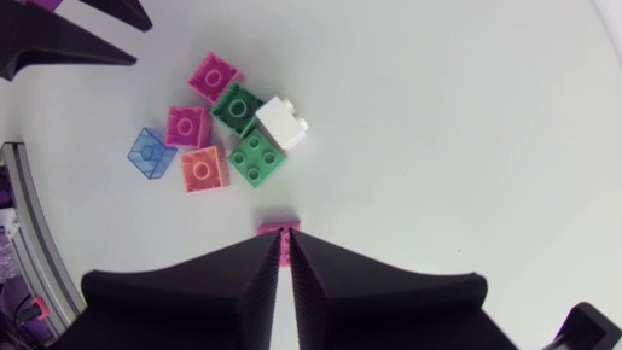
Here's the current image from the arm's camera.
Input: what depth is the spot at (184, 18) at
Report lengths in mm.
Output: 208 mm
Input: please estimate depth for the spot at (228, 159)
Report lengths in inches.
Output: 7.7 in
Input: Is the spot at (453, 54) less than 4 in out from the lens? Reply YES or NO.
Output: NO
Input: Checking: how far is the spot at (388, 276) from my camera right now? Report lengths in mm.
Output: 67 mm
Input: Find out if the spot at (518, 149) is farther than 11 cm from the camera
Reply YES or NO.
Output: YES
